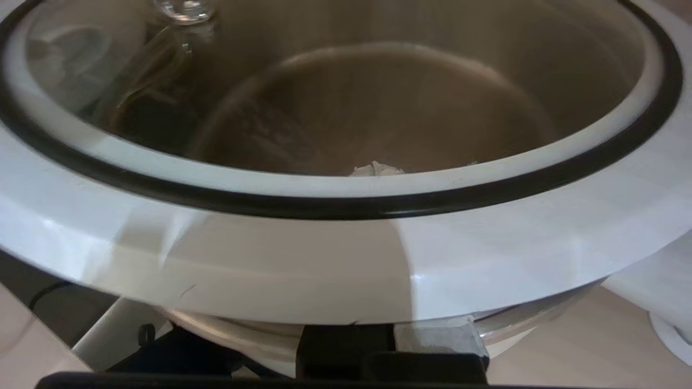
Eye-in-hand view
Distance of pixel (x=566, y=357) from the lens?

21.6 centimeters.

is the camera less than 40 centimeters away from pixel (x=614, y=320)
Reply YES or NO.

YES.

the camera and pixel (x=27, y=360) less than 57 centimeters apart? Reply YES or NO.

YES.

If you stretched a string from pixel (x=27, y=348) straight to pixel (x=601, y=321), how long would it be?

39.3 centimeters.

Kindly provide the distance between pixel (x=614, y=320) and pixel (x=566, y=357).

4.6 centimeters.

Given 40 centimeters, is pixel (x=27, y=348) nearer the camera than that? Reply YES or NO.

YES.

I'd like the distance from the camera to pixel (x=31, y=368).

23.4 centimeters.

